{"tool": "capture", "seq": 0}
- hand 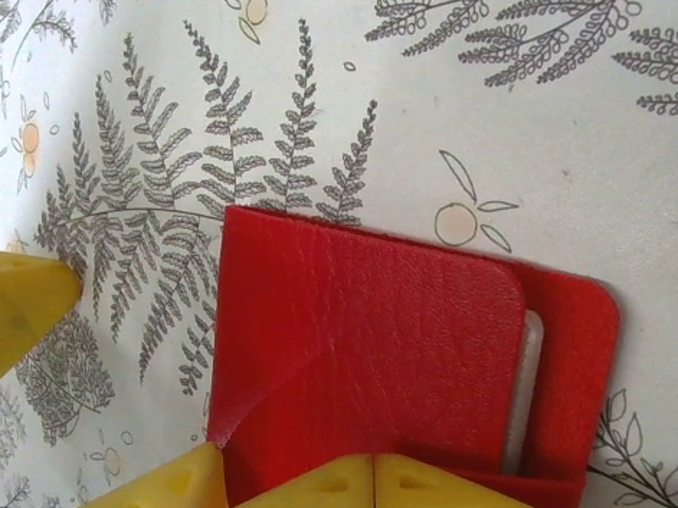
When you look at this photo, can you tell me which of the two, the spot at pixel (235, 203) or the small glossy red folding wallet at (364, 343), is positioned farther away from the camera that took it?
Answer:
The spot at pixel (235, 203)
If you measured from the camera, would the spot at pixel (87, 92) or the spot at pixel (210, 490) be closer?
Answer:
The spot at pixel (210, 490)
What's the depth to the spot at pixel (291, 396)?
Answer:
Roughly 4.4 inches
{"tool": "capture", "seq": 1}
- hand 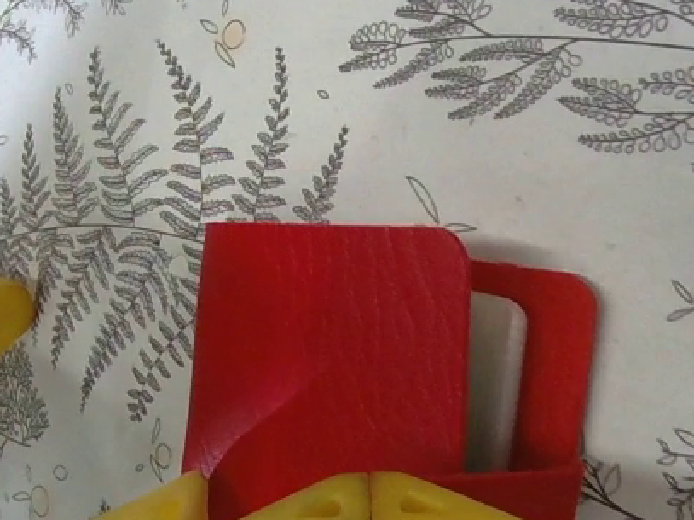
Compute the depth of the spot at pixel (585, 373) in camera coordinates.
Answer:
Roughly 4.2 inches
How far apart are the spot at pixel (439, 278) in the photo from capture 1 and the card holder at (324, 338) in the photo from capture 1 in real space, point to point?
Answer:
Roughly 1.0 inches
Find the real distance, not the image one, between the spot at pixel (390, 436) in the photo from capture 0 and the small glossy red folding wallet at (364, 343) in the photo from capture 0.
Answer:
Roughly 0.7 inches
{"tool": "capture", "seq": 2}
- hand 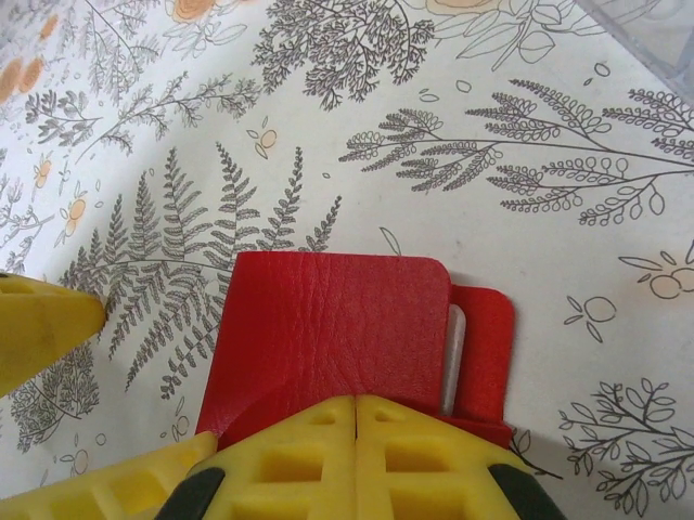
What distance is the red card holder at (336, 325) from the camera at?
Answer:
Roughly 4.4 inches
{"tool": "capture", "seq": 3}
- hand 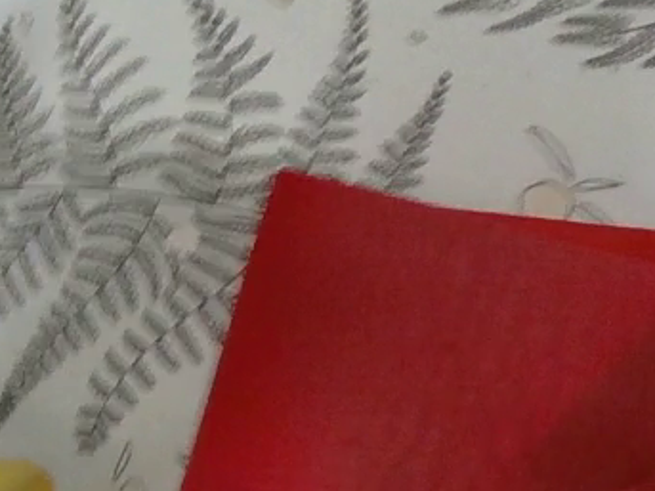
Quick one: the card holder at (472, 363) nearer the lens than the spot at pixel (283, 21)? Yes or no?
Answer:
Yes
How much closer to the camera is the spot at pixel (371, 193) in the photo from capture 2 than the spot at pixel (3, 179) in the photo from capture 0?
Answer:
4.1 inches
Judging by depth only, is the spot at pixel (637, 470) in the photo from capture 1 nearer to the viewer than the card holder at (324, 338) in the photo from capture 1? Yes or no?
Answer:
Yes
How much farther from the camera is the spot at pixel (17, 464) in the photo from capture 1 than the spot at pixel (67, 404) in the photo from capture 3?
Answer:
2.3 inches
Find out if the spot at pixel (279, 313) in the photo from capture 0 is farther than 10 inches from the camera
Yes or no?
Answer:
No
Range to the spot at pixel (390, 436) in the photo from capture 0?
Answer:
Roughly 3.9 inches
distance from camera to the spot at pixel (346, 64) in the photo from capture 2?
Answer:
Roughly 5.8 inches
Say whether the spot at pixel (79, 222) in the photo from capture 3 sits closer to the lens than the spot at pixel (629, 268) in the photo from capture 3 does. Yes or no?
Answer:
No
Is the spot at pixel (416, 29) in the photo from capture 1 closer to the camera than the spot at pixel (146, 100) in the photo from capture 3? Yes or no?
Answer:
Yes
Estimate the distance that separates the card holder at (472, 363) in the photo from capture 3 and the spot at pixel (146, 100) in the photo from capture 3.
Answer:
Roughly 3.6 inches
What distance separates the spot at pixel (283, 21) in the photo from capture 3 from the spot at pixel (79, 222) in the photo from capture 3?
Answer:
Roughly 2.3 inches
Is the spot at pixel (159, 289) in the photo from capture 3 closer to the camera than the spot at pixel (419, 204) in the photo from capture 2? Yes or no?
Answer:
No
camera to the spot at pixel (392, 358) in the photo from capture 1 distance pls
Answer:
Roughly 4.6 inches
